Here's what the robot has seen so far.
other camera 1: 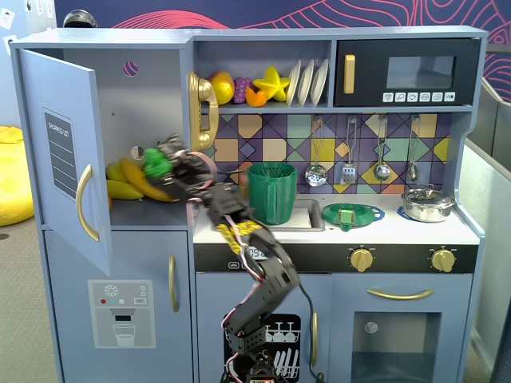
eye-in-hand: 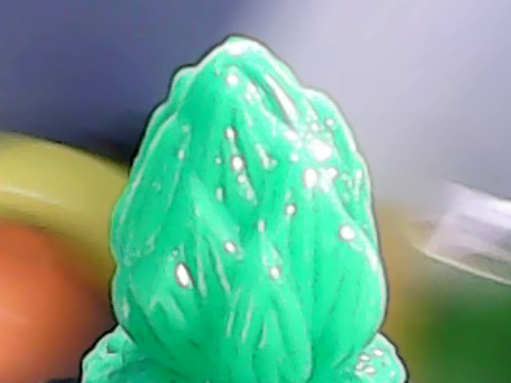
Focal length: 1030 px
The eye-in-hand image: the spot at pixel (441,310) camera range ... 0.40 m
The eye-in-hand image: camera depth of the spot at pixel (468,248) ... 0.41 m
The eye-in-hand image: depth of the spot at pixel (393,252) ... 0.42 m
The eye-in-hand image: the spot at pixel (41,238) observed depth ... 0.38 m
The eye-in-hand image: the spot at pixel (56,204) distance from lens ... 0.39 m
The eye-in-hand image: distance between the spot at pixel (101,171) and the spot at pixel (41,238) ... 0.06 m
